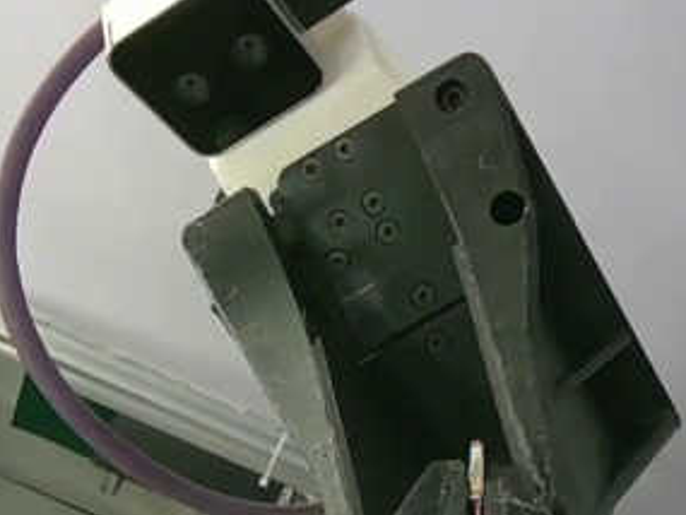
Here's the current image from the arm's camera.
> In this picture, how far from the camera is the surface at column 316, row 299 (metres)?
0.236 m
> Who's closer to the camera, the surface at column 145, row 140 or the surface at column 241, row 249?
The surface at column 241, row 249
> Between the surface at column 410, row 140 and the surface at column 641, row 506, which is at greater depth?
The surface at column 641, row 506
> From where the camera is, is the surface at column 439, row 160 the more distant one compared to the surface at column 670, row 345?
No
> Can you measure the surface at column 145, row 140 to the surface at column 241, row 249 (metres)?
0.553 m
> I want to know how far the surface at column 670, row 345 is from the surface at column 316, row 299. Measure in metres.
0.562 m
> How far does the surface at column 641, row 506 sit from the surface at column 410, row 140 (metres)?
0.661 m
